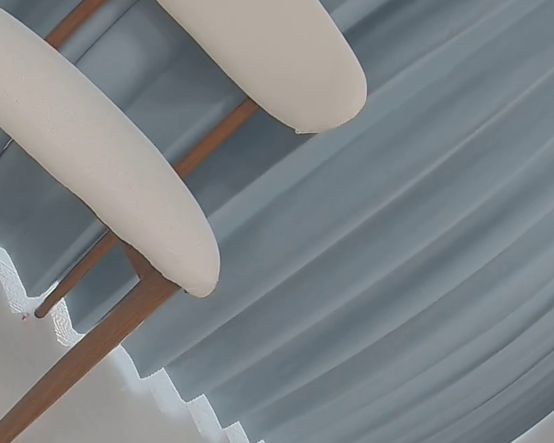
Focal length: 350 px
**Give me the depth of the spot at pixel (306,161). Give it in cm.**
75.5 centimeters.

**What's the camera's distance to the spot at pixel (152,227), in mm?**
229 millimeters.

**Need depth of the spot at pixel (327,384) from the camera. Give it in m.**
1.119 meters.

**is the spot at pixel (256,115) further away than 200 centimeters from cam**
No.

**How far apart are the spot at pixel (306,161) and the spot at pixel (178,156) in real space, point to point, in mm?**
262 millimeters.

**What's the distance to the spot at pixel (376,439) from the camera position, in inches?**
56.0 inches.

